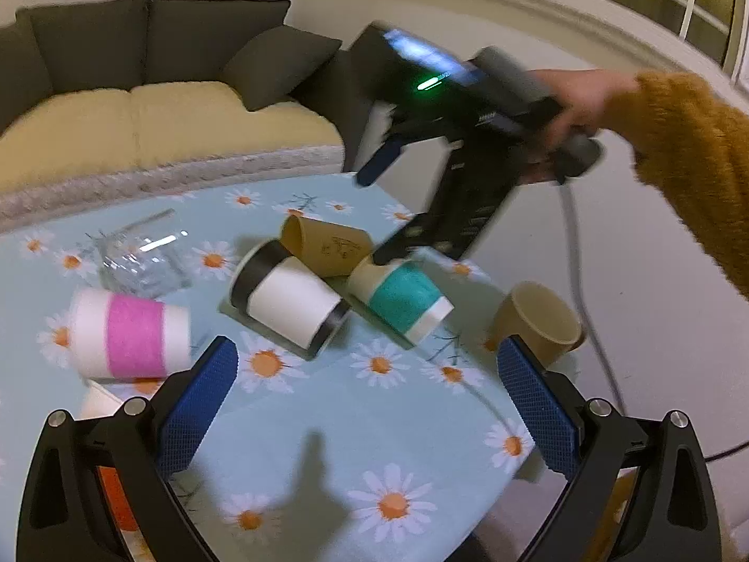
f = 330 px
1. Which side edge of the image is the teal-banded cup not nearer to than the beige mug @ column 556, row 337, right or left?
right
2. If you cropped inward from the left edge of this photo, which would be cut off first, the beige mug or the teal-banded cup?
the teal-banded cup
